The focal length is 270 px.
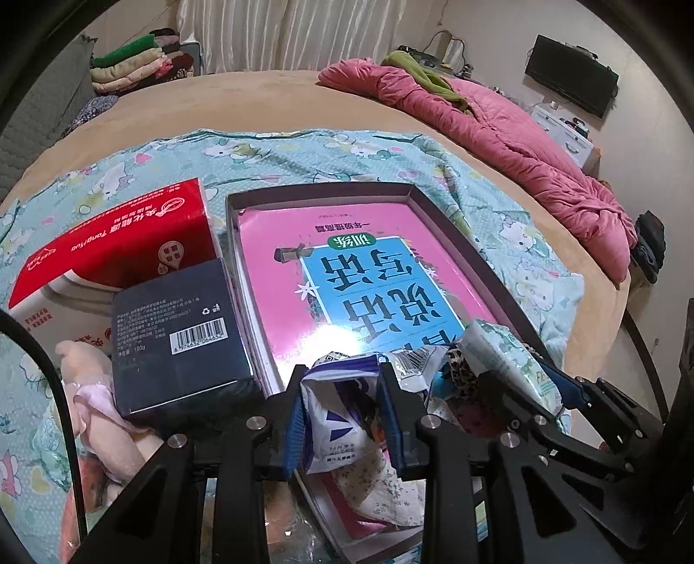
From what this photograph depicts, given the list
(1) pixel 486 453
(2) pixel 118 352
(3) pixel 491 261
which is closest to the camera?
(1) pixel 486 453

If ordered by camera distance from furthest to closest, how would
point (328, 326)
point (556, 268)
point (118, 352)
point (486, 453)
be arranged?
point (556, 268) → point (328, 326) → point (118, 352) → point (486, 453)

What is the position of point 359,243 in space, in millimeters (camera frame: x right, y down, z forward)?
(15, -58, 255)

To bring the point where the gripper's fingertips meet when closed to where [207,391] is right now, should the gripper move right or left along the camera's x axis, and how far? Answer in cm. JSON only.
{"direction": "left", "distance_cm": 5.9}

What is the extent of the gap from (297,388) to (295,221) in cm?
19.6

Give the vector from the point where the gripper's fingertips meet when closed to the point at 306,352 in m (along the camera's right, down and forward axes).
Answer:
(-0.026, -0.001, 0.049)

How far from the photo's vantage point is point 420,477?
2.51 inches

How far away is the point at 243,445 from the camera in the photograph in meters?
0.065

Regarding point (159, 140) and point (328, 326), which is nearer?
point (328, 326)

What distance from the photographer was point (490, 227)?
13.27 inches

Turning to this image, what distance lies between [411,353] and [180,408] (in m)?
0.123

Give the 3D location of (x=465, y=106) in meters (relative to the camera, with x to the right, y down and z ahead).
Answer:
(0.430, -0.704, 0.683)

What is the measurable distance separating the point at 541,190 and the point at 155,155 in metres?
0.837

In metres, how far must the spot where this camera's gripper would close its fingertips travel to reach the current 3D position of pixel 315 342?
0.058

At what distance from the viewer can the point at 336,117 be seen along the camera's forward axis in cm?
52.6

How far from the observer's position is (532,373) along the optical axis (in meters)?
0.113

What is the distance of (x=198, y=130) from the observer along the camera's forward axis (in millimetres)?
362

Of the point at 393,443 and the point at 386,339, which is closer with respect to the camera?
the point at 393,443

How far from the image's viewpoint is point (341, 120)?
51.8cm

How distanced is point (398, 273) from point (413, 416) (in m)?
0.177

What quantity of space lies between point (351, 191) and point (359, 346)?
0.181m

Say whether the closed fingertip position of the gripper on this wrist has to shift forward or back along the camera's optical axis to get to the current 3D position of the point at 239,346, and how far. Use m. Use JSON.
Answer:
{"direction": "back", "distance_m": 0.018}

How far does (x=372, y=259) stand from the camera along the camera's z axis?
0.807 ft

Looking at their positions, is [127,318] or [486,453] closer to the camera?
[486,453]

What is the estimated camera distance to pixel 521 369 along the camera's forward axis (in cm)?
11.4

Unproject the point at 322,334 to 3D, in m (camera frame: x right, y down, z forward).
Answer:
(-0.015, 0.022, 0.190)

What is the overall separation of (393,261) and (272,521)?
0.751ft
